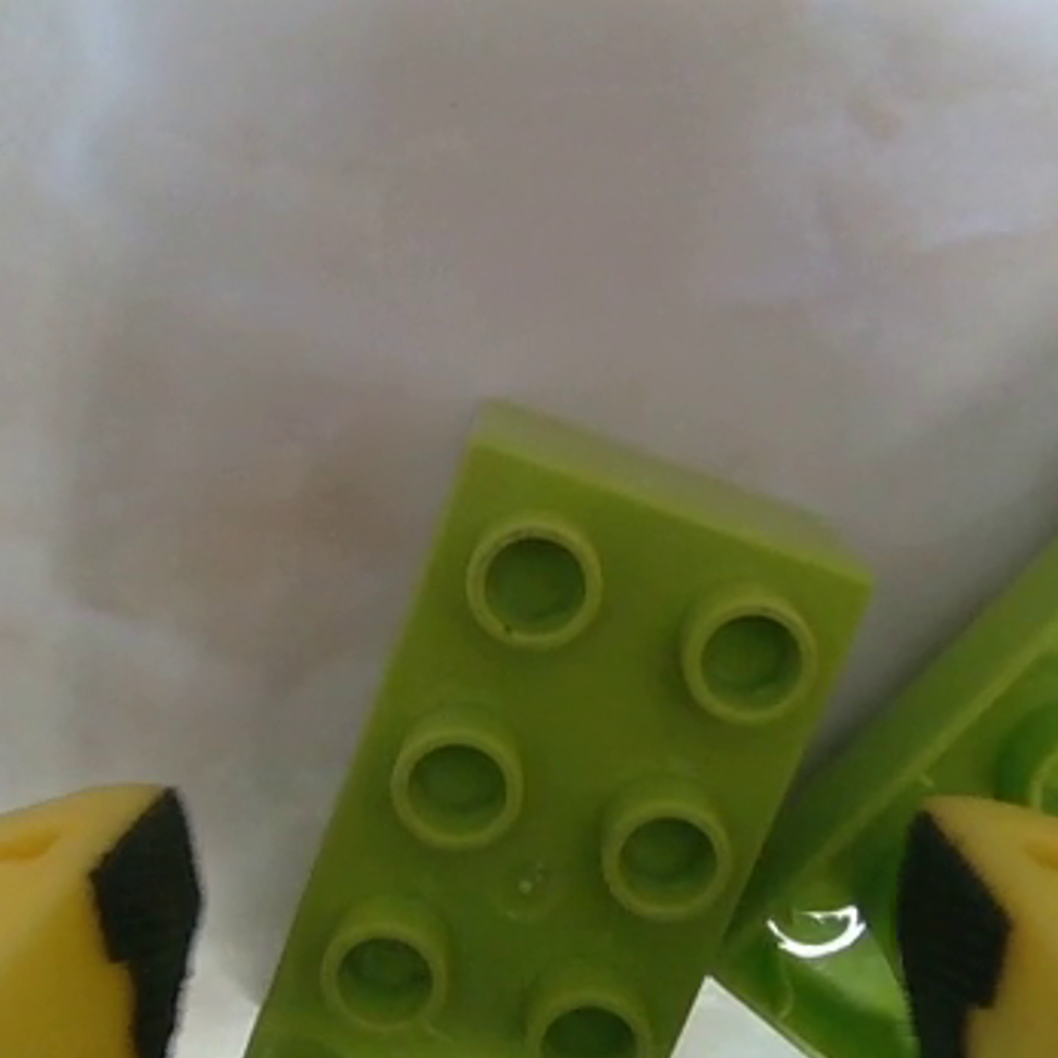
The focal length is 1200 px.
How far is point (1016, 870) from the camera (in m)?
0.08
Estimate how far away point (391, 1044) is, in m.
0.09
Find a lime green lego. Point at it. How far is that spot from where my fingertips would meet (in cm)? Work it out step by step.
Where the fingertips would meet: at (545, 850), depth ~ 9.4 cm
Lime green lego: at (626, 629), depth ~ 8.6 cm
Forward = object depth - fingertip depth = 8.6 - 9.4 = -0.8 cm
Right of the fingertips ~ 0.6 cm
Down from the fingertips ~ -1.9 cm
Distance = sqrt(forward**2 + right**2 + down**2) = sqrt((-0.8)**2 + 0.6**2 + (-1.9)**2) = 2.1 cm
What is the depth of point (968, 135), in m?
0.10
